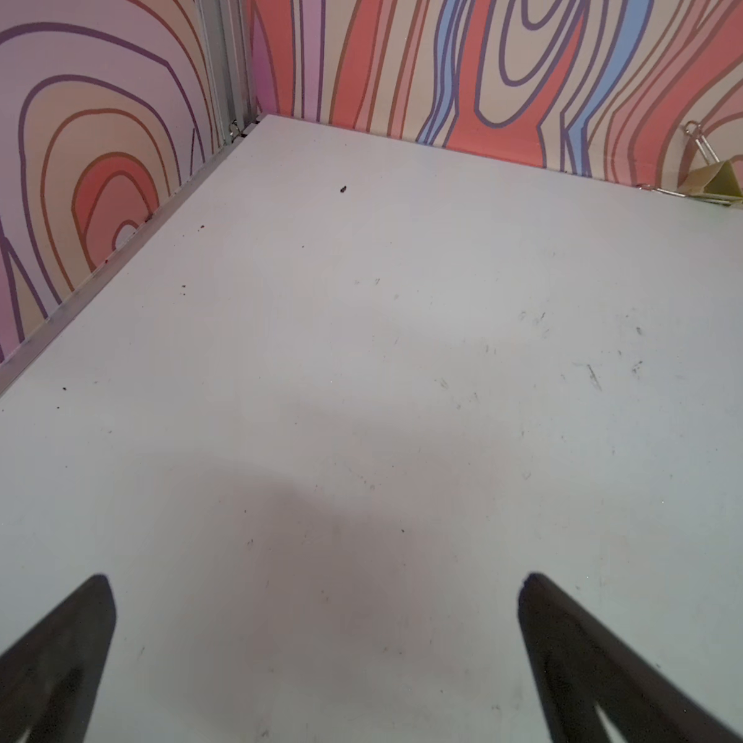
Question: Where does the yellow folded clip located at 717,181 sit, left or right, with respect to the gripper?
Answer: Right.

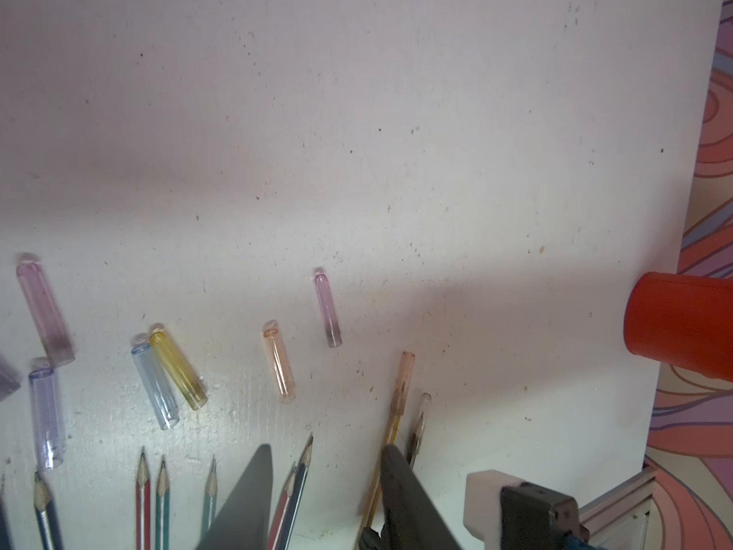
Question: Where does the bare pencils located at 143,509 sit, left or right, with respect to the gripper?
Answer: Left.

